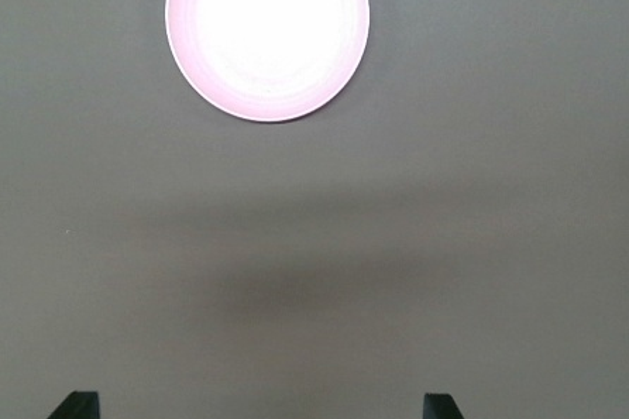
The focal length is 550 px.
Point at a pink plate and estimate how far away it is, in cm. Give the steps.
Position in the image: (267, 4)
Edge pixels: (165, 14), (368, 14)
Apparent size = 368 - 165 = 203 px
Real size: about 19.6 cm
Distance from the camera = focal length * real size / apparent size = 550 * 19.6 / 203 = 53.1 cm
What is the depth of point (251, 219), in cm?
59.0
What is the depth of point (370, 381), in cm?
62.6
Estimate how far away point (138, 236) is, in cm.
59.8
